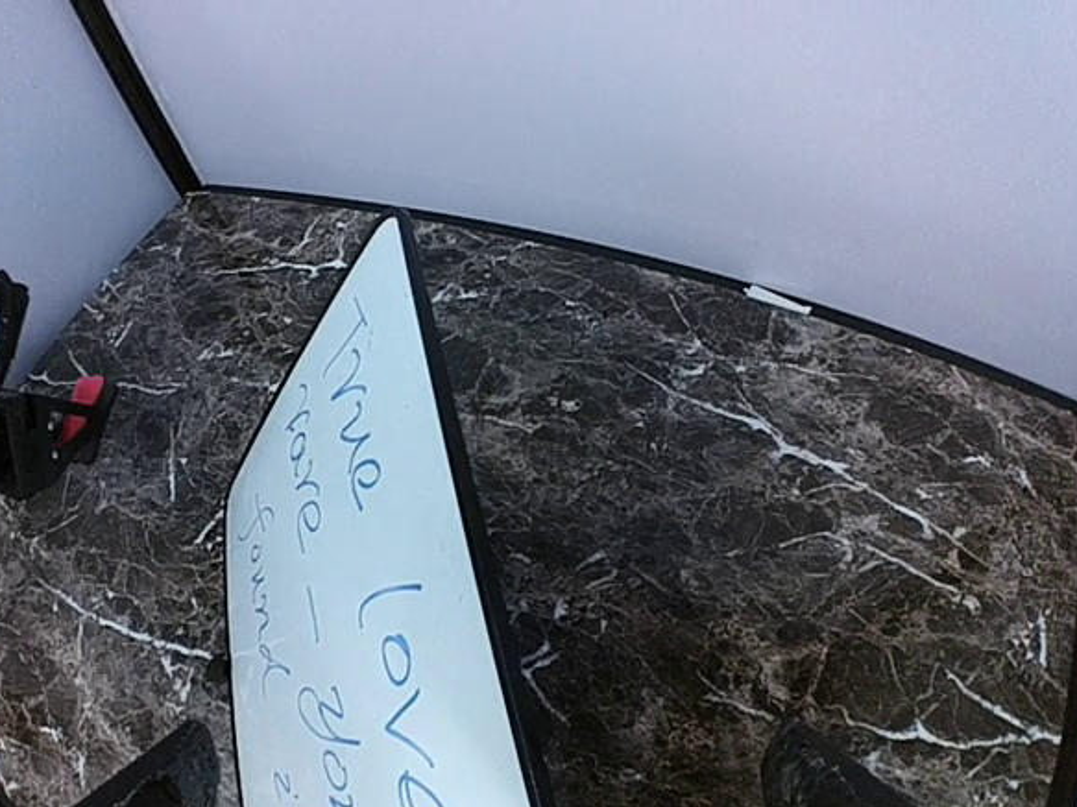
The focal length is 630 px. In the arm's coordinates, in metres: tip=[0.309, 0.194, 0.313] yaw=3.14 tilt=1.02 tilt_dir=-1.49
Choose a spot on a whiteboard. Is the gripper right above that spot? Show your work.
Whiteboard: at (385, 770)
Spot straight below the gripper: (529, 781)
Gap right in the image ≈ -0.058 m
Gap up in the image ≈ 0.006 m
Image right, in the arm's axes = (cos(yaw), sin(yaw)) = (cos(3.14), sin(3.14)) = (-1.000, 0.002)
Image up, in the arm's axes = (-sin(yaw), cos(yaw)) = (-0.002, -1.000)
Move = gap right × image right + gap up × image up = -0.058 × (-1.000, 0.002) + 0.006 × (-0.002, -1.000) = (0.058, -0.006) m
Goal = tip + move = (0.309, 0.194) + (0.058, -0.006) = (0.367, 0.188) m
Length of the move = √(0.058² + (-0.006)²) = 0.058 m
Lined up (within 0.02 m)? 0.058 ≥ 0.02, so no
